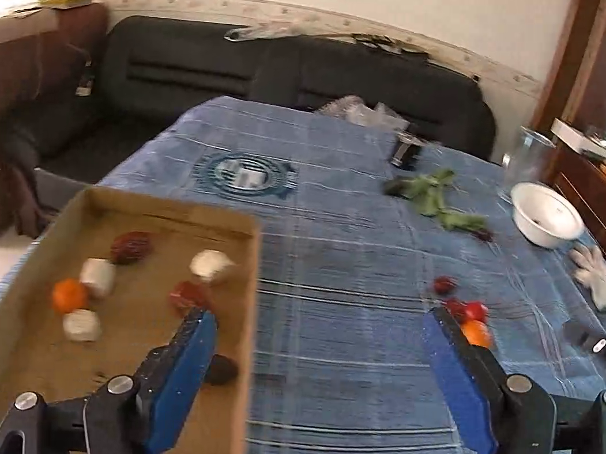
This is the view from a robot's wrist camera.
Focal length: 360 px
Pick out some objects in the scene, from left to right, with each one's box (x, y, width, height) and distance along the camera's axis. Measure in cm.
1. orange fruit: [51, 278, 37, 37], 23.3 cm
2. white mushroom: [63, 309, 39, 33], 22.5 cm
3. white mushroom: [79, 258, 37, 40], 26.2 cm
4. dark red date: [110, 231, 42, 34], 30.8 cm
5. red fruit: [169, 281, 43, 36], 27.8 cm
6. white mushroom: [190, 250, 45, 34], 31.3 cm
7. clear plastic bag: [346, 103, 63, 28], 111.1 cm
8. green leafy vegetable: [382, 168, 104, 64], 57.9 cm
9. red fruit: [432, 275, 25, 21], 38.6 cm
10. red fruit: [443, 298, 23, 25], 35.8 cm
11. orange fruit: [461, 320, 31, 28], 31.6 cm
12. red fruit: [464, 301, 24, 22], 34.9 cm
13. clear plastic pitcher: [498, 127, 57, 76], 62.2 cm
14. white bowl: [511, 183, 73, 66], 58.7 cm

